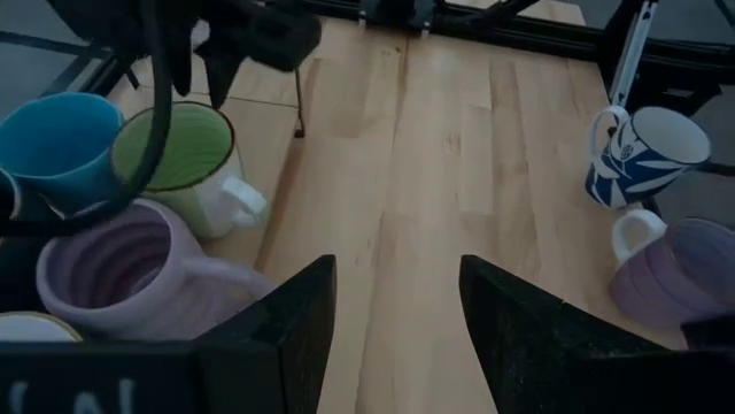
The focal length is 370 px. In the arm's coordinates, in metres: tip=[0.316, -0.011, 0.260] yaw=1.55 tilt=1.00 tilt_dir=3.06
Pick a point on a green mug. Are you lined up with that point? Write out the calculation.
Green mug: at (198, 184)
Spot straight below the gripper: below the image
Offset right in the image ≈ -0.122 m
Offset up in the image ≈ 0.119 m
Image right, in the arm's axes = (cos(yaw), sin(yaw)) = (cos(1.55), sin(1.55)) = (0.021, 1.000)
Image up, in the arm's axes = (-sin(yaw), cos(yaw)) = (-1.000, 0.021)
Move = offset right × image right + offset up × image up = -0.122 × (0.021, 1.000) + 0.119 × (-1.000, 0.021) = (-0.122, -0.120) m
Goal = tip + move = (0.316, -0.011) + (-0.122, -0.120) = (0.194, -0.131) m
Distance to move = √((-0.122)² + (-0.120)²) = 0.171 m
Lined up (within 0.02 m)? 0.171 ≥ 0.02, so no
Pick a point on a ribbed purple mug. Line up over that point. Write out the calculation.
Ribbed purple mug: at (131, 283)
Spot straight below the gripper: below the image
Offset right in the image ≈ -0.181 m
Offset up in the image ≈ 0.076 m
Image right, in the arm's axes = (cos(yaw), sin(yaw)) = (cos(1.55), sin(1.55)) = (0.021, 1.000)
Image up, in the arm's axes = (-sin(yaw), cos(yaw)) = (-1.000, 0.021)
Move = offset right × image right + offset up × image up = -0.181 × (0.021, 1.000) + 0.076 × (-1.000, 0.021) = (-0.080, -0.179) m
Goal = tip + move = (0.316, -0.011) + (-0.080, -0.179) = (0.236, -0.190) m
Distance to move = √((-0.080)² + (-0.179)²) = 0.196 m
Lined up already (within 0.02 m)? 0.196 ≥ 0.02, so no
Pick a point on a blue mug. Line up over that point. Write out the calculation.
Blue mug: at (657, 148)
Spot straight below the gripper: below the image
Offset right in the image ≈ 0.308 m
Offset up in the image ≈ 0.236 m
Image right, in the arm's axes = (cos(yaw), sin(yaw)) = (cos(1.55), sin(1.55)) = (0.021, 1.000)
Image up, in the arm's axes = (-sin(yaw), cos(yaw)) = (-1.000, 0.021)
Move = offset right × image right + offset up × image up = 0.308 × (0.021, 1.000) + 0.236 × (-1.000, 0.021) = (-0.230, 0.313) m
Goal = tip + move = (0.316, -0.011) + (-0.230, 0.313) = (0.086, 0.302) m
Distance to move = √((-0.230)² + 0.313²) = 0.388 m
Lined up already (within 0.02 m)? 0.388 ≥ 0.02, so no
